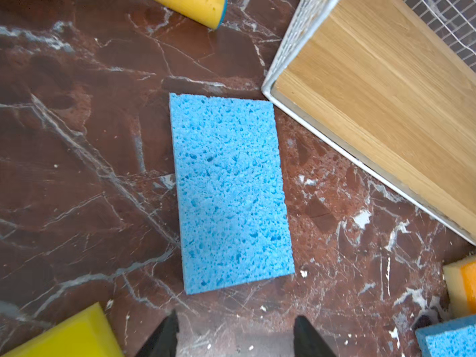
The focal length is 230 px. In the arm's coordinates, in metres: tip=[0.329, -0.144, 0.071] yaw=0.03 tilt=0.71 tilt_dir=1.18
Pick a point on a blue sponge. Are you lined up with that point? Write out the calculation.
Blue sponge: at (231, 191)
Going straight down, the gripper lands at: (201, 296)
Error right in the image ≈ 0.017 m
Error up in the image ≈ 0.067 m
Image right, in the arm's axes = (cos(yaw), sin(yaw)) = (cos(0.03), sin(0.03)) = (1.000, 0.030)
Image up, in the arm's axes = (-sin(yaw), cos(yaw)) = (-0.030, 1.000)
Move = error right × image right + error up × image up = 0.017 × (1.000, 0.030) + 0.067 × (-0.030, 1.000) = (0.015, 0.068) m
Goal = tip + move = (0.329, -0.144) + (0.015, 0.068) = (0.344, -0.076) m
Distance to move = √(0.015² + 0.068²) = 0.070 m
Lined up (within 0.02 m)? 0.070 ≥ 0.02, so no
